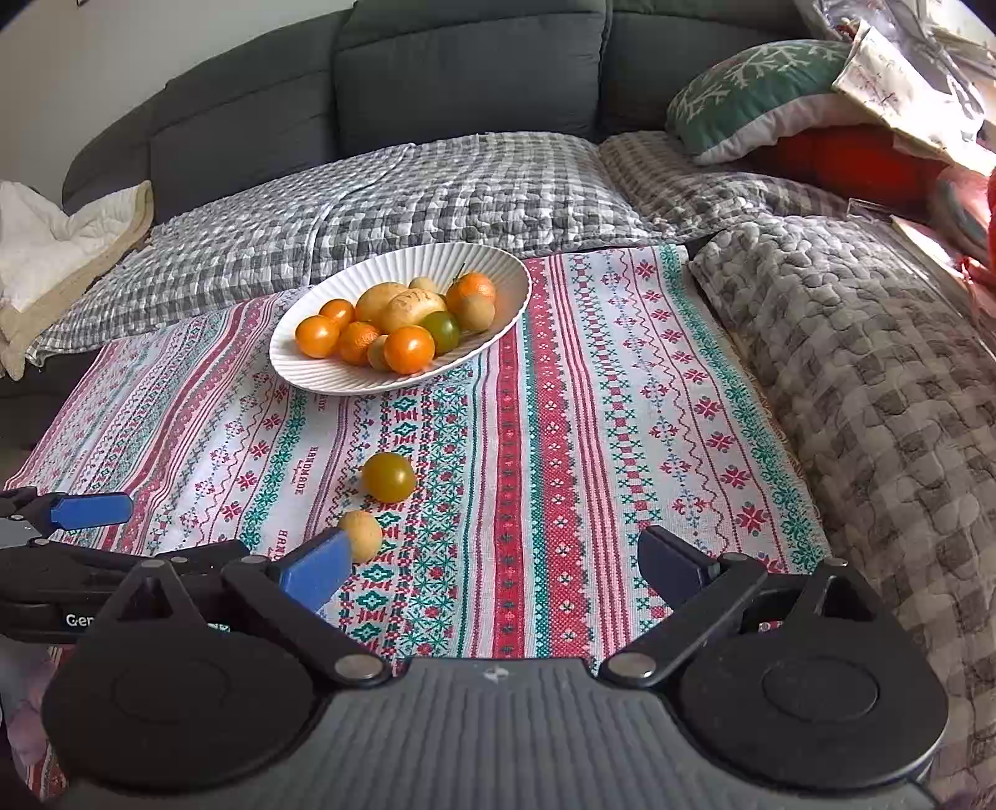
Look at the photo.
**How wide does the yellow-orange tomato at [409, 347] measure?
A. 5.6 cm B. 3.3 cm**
B

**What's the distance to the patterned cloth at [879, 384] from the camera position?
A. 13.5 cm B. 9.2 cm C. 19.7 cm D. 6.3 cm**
C

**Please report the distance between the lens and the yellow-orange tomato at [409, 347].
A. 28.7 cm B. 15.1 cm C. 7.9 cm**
A

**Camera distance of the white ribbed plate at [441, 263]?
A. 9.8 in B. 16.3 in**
B

